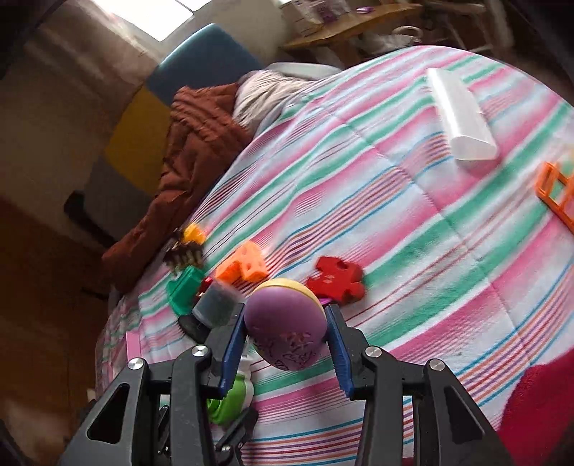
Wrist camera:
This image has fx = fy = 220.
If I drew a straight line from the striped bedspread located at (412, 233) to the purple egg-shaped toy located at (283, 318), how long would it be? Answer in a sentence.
distance from the striped bedspread located at (412, 233) to the purple egg-shaped toy located at (283, 318) is roughly 12.6 centimeters
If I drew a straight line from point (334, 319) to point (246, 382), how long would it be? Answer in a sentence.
distance from point (334, 319) to point (246, 382) is roughly 12.2 centimeters
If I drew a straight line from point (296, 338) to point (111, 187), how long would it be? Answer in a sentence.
distance from point (296, 338) to point (111, 187) is roughly 113.3 centimeters
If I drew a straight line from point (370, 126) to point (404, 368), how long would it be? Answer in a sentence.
distance from point (370, 126) to point (404, 368) is roughly 25.9 centimeters
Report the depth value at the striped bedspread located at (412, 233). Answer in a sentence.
The range from the camera to the striped bedspread located at (412, 233) is 15.5 centimeters.
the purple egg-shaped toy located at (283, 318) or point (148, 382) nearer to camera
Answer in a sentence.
For the purple egg-shaped toy located at (283, 318) versus point (148, 382), closer to the camera is point (148, 382).
